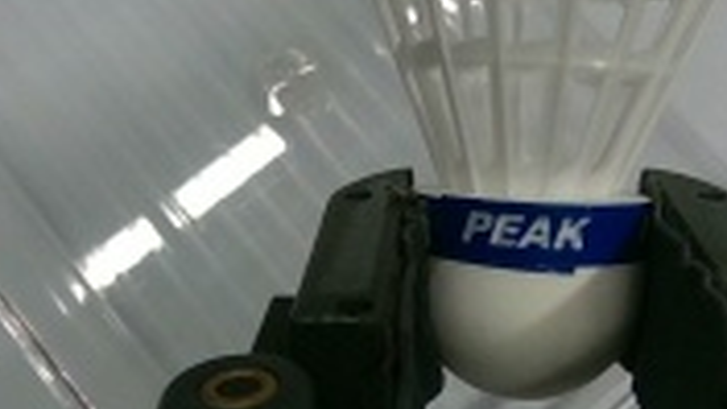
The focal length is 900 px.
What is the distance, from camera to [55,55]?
0.838 ft

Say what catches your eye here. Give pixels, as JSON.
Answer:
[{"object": "white plastic shuttlecock", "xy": [539, 35]}]

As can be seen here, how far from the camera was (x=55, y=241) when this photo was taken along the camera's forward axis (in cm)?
24.2

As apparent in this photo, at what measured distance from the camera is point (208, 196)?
0.244 metres

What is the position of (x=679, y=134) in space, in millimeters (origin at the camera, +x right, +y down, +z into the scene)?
(89, -20, 245)

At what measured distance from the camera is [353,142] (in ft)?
0.810

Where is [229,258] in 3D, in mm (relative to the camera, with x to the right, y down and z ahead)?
(-35, 14, 240)

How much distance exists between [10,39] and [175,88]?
0.158ft

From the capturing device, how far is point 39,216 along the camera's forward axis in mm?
244

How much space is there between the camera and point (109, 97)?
0.827ft

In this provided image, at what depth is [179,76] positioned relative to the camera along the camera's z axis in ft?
0.830

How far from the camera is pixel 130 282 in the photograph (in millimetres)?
239

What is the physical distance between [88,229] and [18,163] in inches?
1.06
